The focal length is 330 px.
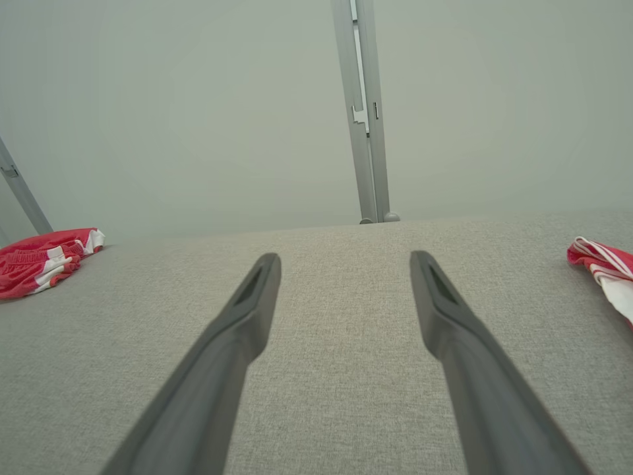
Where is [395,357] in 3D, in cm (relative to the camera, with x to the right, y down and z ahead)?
(6.2, 9.4, 25.0)

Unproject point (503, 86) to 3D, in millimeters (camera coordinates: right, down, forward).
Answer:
(374, -303, 624)

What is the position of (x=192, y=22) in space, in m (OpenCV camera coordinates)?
(-0.260, -0.449, 0.681)

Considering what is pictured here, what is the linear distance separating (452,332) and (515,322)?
0.228m

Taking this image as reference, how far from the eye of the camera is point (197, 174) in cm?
84.4

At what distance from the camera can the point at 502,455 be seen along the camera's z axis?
5.3 cm

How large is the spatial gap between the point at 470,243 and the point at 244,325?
358 mm

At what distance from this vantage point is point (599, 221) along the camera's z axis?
0.380m

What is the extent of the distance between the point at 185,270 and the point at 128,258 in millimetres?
147

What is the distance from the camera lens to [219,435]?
6.3 centimetres

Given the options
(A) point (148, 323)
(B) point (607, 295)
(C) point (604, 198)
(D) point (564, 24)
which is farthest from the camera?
(C) point (604, 198)

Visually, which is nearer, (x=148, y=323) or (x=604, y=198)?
(x=148, y=323)

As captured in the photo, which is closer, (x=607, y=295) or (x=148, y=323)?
(x=607, y=295)

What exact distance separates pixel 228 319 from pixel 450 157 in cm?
73.2

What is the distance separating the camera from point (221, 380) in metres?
0.068

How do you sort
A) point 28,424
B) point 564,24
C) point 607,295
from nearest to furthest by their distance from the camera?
point 607,295
point 28,424
point 564,24

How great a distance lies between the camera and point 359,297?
32.0 cm

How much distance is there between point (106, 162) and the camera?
880 millimetres

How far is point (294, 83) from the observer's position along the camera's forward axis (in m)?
0.699

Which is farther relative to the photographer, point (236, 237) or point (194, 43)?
point (194, 43)

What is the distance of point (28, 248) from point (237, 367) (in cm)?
70.4

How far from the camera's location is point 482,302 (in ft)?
0.929

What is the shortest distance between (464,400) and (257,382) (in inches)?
8.71
